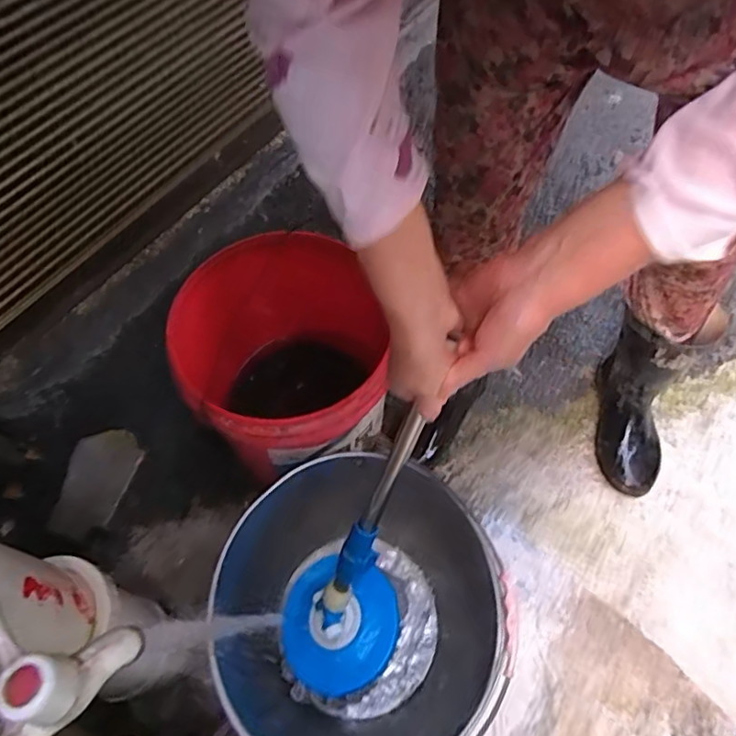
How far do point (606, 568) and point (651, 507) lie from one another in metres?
0.14

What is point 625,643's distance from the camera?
0.92 meters

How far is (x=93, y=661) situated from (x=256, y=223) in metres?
1.14

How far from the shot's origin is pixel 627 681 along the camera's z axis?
896mm

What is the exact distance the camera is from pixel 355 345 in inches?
42.24

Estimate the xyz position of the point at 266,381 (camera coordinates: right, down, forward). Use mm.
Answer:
(-184, 19, 1015)

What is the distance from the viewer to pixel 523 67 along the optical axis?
1.726ft

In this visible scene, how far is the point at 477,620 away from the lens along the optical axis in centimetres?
90.7

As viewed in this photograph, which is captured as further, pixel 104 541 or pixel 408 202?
pixel 104 541

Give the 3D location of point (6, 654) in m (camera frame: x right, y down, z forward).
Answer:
(-0.154, 0.120, 0.248)

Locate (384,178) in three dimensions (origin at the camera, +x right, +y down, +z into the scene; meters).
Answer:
(0.011, -0.136, 0.390)

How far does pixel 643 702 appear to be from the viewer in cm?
88.5

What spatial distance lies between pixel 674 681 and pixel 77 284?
4.221 ft

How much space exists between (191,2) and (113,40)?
0.672 ft

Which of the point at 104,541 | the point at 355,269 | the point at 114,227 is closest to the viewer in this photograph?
the point at 104,541

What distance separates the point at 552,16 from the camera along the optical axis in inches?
19.64

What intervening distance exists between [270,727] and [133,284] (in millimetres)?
874

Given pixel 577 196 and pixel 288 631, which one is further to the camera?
pixel 577 196

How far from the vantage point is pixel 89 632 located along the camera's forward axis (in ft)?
1.92

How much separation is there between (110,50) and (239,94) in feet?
1.21

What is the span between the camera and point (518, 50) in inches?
20.29

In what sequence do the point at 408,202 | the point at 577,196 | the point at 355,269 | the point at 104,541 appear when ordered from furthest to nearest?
the point at 577,196
the point at 355,269
the point at 104,541
the point at 408,202

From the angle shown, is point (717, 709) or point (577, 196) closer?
point (717, 709)
